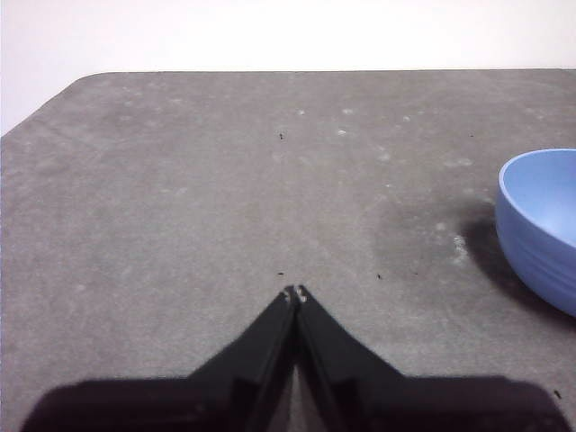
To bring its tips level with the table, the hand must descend 0.113 meters.
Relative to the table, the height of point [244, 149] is 0.000 meters.
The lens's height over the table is 0.211 meters.
